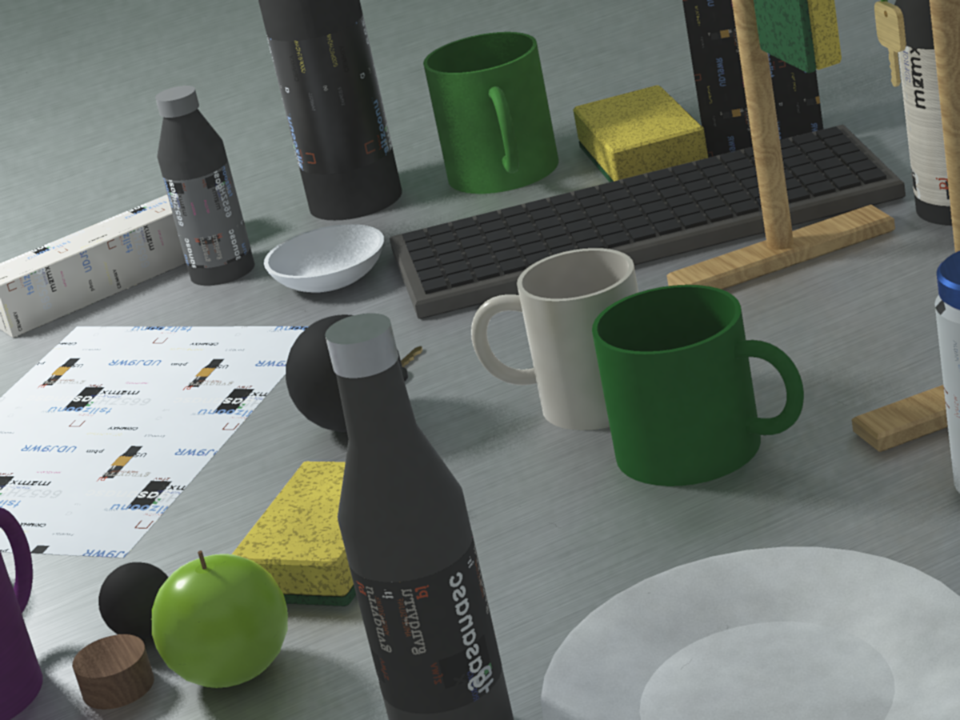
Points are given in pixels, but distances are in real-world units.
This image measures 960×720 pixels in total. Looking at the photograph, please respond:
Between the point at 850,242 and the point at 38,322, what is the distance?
0.606 m

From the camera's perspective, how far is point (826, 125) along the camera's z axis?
5.577 ft

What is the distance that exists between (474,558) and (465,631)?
0.035 m

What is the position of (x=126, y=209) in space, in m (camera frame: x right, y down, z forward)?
(-0.297, -0.127, 1.828)

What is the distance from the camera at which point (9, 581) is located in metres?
1.170

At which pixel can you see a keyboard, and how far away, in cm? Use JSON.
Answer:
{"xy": [638, 218], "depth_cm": 156.6}

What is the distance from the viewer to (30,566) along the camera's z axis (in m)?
1.229

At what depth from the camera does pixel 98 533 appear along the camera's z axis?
1336 millimetres

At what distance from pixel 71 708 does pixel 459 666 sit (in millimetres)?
258

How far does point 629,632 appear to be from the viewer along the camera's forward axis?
1.111 metres

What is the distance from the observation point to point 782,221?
4.841 ft

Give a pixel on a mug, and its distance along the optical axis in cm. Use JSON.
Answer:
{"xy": [491, 112], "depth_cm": 167.5}

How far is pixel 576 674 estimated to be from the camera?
1082mm

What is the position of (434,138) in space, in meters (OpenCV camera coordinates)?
(-0.039, -0.187, 1.838)

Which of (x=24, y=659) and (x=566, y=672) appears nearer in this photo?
(x=566, y=672)

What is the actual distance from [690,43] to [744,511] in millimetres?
535

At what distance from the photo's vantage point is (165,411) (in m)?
1.469

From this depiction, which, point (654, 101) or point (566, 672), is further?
point (654, 101)

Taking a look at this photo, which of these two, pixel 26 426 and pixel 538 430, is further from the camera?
pixel 26 426
